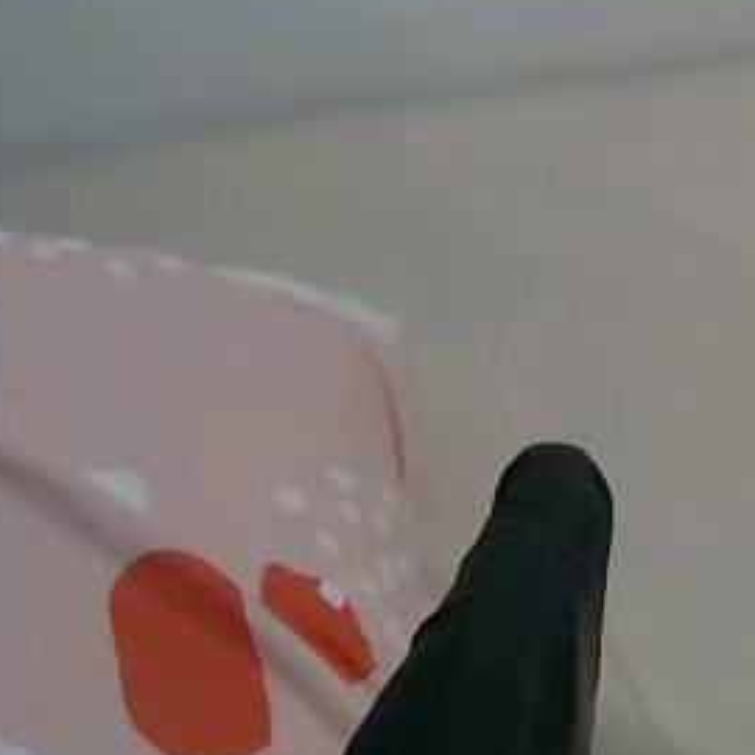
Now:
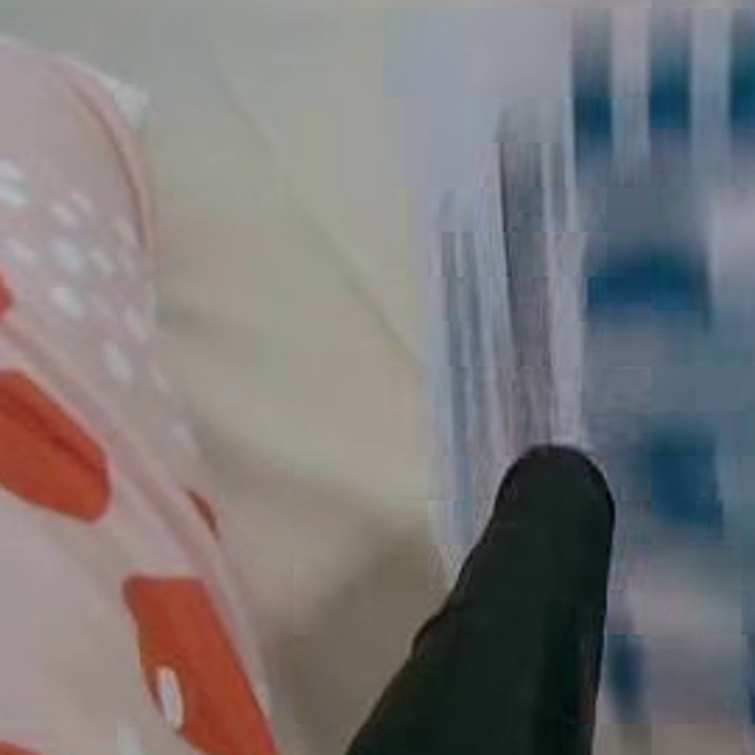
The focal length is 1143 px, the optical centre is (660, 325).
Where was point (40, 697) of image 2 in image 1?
out of view
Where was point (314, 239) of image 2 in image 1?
hidden
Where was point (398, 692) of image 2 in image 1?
on the gripper
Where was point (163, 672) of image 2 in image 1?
out of view
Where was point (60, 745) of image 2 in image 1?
out of view
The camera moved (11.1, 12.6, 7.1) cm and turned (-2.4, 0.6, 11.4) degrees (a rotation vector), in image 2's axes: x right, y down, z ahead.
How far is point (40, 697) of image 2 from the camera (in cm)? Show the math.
In image 1: out of view, so can't triangulate
Depth by eye ≈ 24.8 cm
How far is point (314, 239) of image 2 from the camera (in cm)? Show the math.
In image 1: hidden, so can't triangulate
Depth by eye ≈ 52.0 cm
